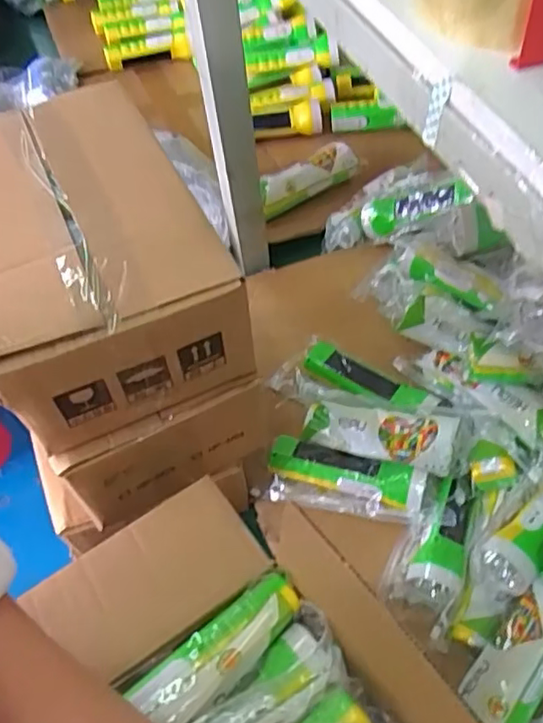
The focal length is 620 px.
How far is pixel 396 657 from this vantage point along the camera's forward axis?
33.0 cm

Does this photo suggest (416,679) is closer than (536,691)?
Yes

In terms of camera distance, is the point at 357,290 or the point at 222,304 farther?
the point at 357,290

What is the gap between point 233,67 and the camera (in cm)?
77.5

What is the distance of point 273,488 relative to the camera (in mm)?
680

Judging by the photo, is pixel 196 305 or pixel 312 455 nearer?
pixel 196 305

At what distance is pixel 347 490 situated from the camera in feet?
2.132

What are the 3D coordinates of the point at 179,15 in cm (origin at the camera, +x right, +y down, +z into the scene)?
(-18.6, -71.5, 131.9)

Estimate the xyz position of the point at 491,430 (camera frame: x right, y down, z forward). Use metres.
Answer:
(0.227, 0.072, 0.620)

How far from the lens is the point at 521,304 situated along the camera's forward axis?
0.511 metres

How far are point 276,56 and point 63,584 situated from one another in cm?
96.6

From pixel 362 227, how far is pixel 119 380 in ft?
1.767

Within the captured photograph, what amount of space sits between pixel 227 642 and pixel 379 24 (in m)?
0.398

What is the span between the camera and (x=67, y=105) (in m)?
0.572

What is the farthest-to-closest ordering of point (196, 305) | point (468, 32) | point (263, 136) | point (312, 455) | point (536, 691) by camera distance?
point (263, 136), point (312, 455), point (536, 691), point (196, 305), point (468, 32)

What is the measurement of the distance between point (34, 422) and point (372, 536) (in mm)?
358

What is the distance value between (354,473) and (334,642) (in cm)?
26.2

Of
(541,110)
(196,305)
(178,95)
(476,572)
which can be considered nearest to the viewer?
(541,110)

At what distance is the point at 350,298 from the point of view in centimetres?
84.3

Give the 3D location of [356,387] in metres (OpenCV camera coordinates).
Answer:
(0.101, 0.031, 0.720)

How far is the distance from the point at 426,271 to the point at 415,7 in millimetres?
344

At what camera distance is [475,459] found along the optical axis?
61.9cm

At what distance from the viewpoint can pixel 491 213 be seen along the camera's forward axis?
0.319 meters
